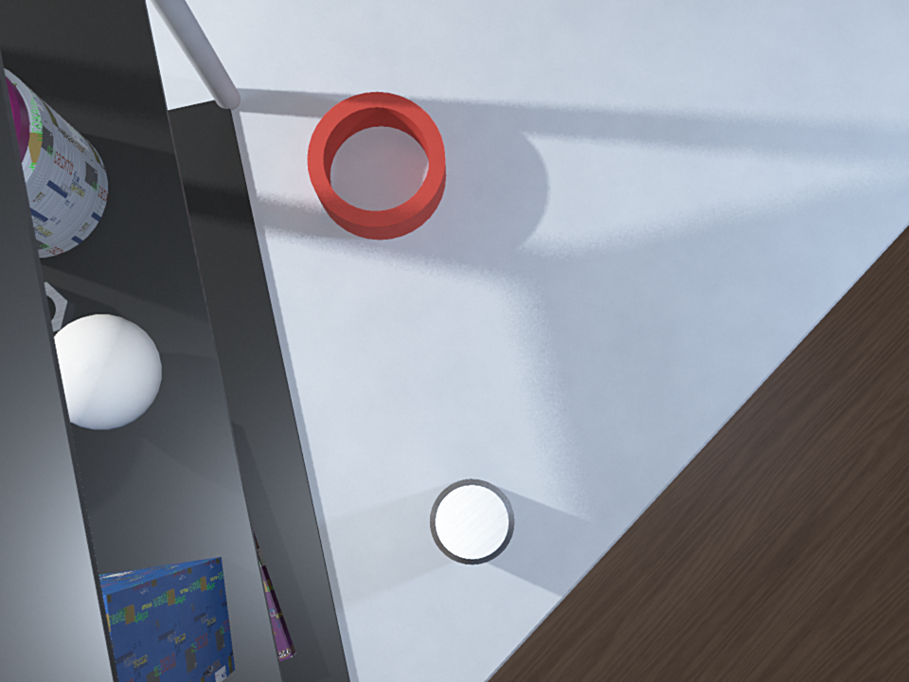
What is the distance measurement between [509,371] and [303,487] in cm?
17.3

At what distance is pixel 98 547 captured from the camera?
61.0 centimetres

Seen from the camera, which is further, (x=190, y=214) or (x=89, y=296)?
(x=190, y=214)

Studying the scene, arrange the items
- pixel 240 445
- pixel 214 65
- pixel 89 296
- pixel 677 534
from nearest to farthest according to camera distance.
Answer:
pixel 89 296 < pixel 214 65 < pixel 240 445 < pixel 677 534

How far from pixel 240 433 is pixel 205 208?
6.69 inches

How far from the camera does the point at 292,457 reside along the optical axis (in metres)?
0.878

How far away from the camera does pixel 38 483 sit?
35.1 cm

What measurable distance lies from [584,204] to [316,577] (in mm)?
339

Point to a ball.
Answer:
(107,370)

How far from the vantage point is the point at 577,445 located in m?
0.883

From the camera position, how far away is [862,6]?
0.919 m

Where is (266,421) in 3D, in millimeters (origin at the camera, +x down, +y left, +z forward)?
(59, 138, 881)

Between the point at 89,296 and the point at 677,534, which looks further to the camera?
the point at 677,534

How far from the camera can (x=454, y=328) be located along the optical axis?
2.931 feet

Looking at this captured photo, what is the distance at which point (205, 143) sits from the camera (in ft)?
2.968

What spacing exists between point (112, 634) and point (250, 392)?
477mm

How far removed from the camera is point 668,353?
2.921ft

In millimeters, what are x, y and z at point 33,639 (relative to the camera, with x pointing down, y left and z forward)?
(86, 121, 346)
